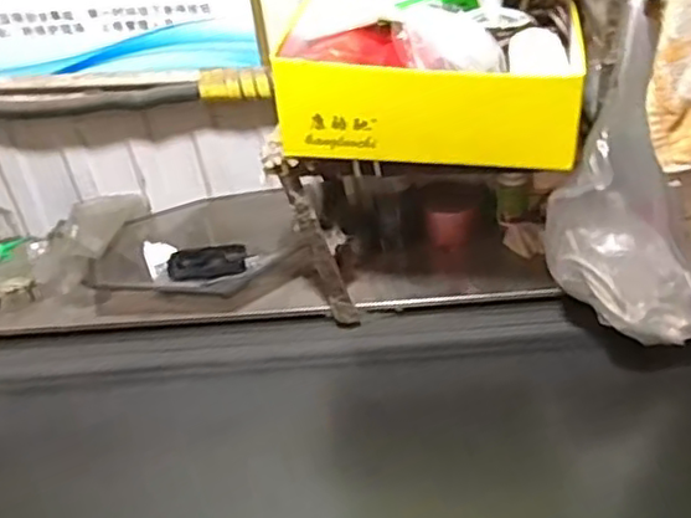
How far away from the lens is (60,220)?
1289 millimetres

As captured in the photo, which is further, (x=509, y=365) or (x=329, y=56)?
(x=509, y=365)

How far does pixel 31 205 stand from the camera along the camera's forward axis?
129.3cm

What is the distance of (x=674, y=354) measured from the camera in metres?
0.959

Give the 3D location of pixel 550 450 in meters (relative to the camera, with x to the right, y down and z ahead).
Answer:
(0.252, 0.232, 0.903)

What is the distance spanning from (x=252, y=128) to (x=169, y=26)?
0.602 ft

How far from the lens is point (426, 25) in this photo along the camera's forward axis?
0.858m

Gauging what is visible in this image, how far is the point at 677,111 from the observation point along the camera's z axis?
2.369ft

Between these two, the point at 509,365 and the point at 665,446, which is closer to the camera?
the point at 665,446

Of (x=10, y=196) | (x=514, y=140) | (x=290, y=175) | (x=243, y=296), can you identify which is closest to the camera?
(x=514, y=140)

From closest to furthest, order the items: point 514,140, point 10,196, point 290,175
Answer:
point 514,140 < point 290,175 < point 10,196

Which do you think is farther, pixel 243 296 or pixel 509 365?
pixel 243 296

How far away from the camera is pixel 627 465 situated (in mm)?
875

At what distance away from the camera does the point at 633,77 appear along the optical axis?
0.766m

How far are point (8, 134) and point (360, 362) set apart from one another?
64.9 centimetres

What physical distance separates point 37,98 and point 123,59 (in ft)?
0.448

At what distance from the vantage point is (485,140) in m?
0.826

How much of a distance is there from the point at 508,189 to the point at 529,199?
0.128 ft

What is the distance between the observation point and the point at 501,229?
3.853 ft

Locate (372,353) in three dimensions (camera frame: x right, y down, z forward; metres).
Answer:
(0.042, 0.124, 1.023)

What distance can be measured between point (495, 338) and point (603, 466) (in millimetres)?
220

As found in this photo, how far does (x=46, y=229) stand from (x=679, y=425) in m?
1.006

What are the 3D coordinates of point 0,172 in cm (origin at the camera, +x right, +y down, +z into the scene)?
(-52.0, -13.8, 126.1)
